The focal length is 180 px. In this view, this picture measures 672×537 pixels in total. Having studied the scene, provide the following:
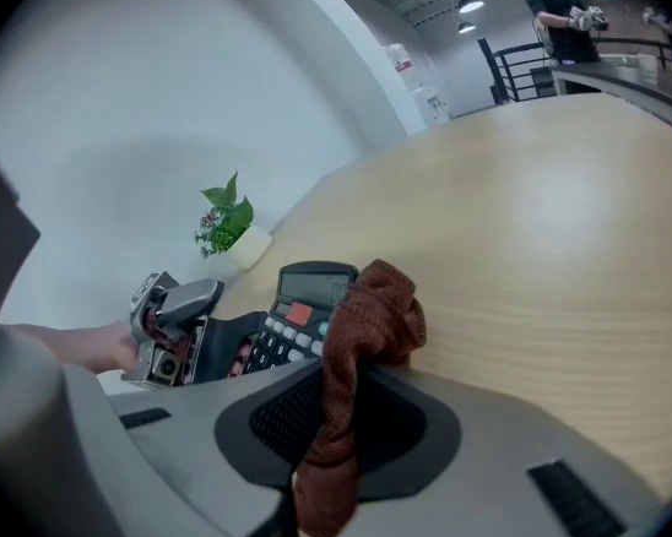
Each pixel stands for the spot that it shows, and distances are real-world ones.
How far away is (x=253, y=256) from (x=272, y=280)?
0.603 ft

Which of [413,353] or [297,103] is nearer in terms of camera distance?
[413,353]

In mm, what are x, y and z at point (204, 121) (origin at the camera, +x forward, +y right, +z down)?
(472, -472, -513)

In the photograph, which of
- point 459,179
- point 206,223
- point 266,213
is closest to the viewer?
point 459,179

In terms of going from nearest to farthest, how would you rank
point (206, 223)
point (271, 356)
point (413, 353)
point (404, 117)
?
point (413, 353) → point (271, 356) → point (206, 223) → point (404, 117)

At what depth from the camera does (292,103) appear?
2.288 feet

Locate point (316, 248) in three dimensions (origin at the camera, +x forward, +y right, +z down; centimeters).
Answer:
(30.3, -3.2, -3.3)

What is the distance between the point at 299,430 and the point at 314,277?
11.1 centimetres

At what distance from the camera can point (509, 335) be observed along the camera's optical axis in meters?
0.08

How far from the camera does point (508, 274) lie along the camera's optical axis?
9.6cm

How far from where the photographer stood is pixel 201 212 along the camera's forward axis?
0.50 m

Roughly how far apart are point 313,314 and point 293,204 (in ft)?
2.16

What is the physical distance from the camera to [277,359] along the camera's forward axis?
14.8cm

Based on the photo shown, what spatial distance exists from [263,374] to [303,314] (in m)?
0.08

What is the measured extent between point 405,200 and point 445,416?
0.25 m

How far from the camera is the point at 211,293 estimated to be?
15.5 cm

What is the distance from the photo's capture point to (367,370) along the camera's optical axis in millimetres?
84

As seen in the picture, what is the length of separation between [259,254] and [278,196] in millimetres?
311

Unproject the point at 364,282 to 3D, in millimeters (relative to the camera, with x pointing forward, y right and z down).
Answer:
(105, 17, 8)

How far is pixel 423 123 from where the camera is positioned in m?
1.10

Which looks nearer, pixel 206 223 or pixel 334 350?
pixel 334 350

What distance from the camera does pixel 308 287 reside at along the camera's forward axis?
16.1 centimetres

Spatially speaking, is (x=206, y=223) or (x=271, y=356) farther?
(x=206, y=223)
